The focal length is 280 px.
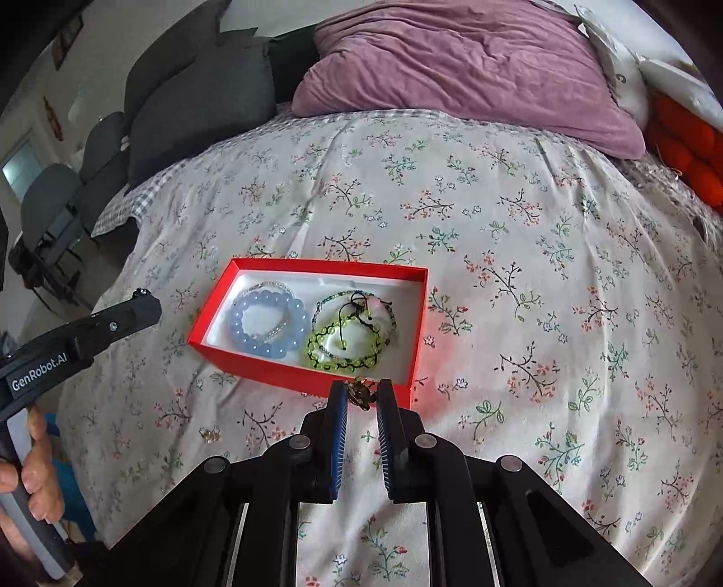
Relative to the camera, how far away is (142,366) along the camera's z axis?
0.26 metres

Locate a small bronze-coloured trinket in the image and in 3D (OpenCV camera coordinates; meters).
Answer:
(360, 392), at (-0.001, 0.034, 0.126)

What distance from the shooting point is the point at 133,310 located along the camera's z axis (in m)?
0.12

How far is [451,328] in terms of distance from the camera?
0.23 m

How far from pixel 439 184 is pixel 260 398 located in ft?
1.00

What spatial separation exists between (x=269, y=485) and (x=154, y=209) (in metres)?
0.76

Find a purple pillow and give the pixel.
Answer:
(475,68)

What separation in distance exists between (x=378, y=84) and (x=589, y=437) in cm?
64.3

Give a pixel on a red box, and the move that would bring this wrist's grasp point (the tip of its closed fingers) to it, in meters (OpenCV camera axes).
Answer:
[289, 373], offset (-0.051, 0.001, 0.052)

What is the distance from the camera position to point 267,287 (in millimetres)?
235

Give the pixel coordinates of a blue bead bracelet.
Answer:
[265, 323]

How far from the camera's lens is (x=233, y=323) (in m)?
0.22

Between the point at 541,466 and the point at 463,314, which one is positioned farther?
the point at 463,314

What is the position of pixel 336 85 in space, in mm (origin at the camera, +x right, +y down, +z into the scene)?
(-57, -494, 436)

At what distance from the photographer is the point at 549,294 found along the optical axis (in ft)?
0.72

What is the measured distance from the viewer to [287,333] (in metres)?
0.21

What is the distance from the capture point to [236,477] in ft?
0.21

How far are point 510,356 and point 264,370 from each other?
0.630ft

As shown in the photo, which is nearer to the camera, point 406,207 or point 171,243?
point 406,207

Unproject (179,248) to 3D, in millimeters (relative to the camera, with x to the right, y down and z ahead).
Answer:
(-318, -121, 397)
